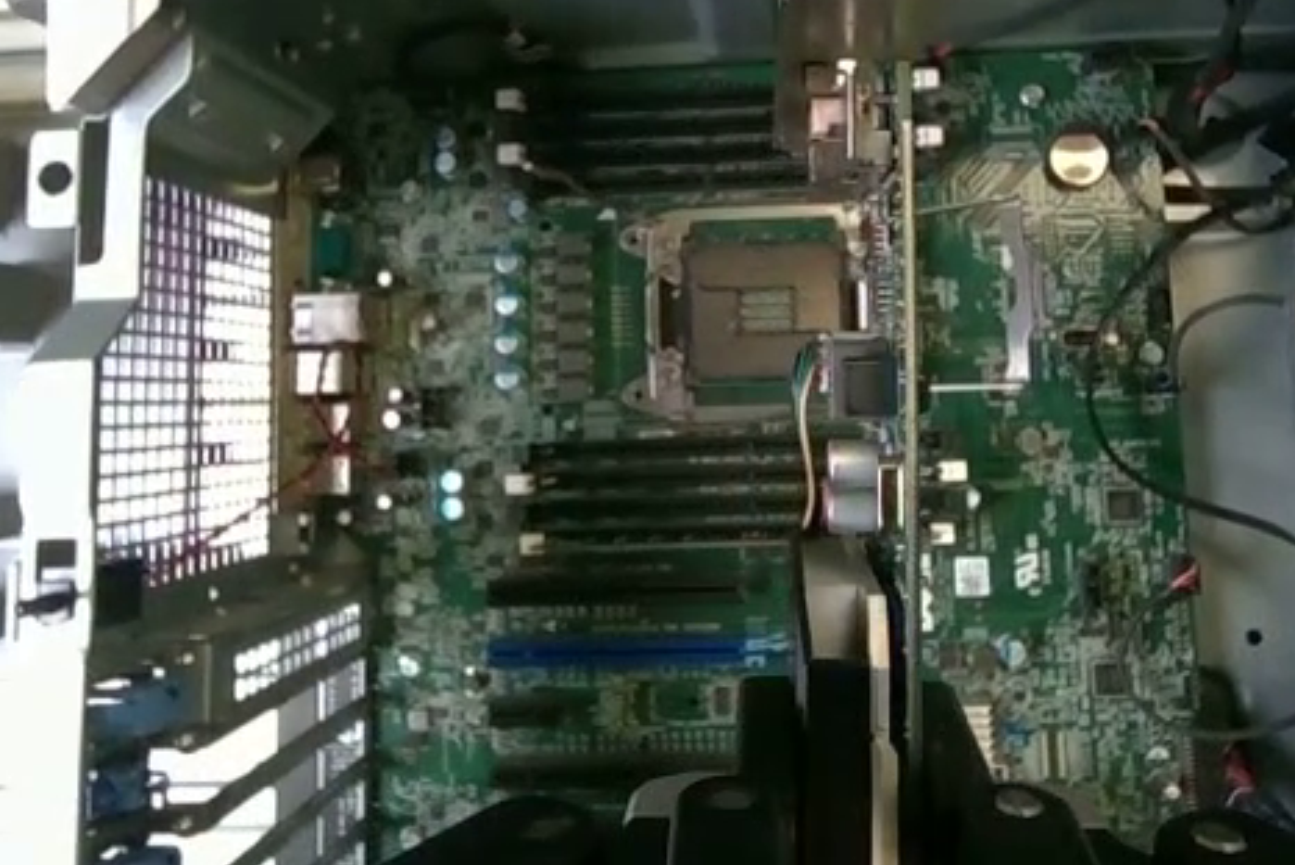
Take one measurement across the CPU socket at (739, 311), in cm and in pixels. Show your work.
True size ≈ 7.6 cm
Edge pixels: (647, 313), (861, 309)
Apparent size = √((861 − 647)² + (313 − 309)²) = 214 px
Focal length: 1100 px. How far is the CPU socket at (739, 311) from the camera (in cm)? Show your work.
Depth = focal length × true size ÷ apparent size = 1100 × 7.6 ÷ 214 = 39.1 cm
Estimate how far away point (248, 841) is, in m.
0.298
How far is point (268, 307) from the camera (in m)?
0.363
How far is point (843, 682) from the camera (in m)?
0.124
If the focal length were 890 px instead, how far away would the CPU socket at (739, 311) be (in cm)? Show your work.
Depth = focal length × true size ÷ apparent size = 890 × 7.6 ÷ 214 = 31.6 cm
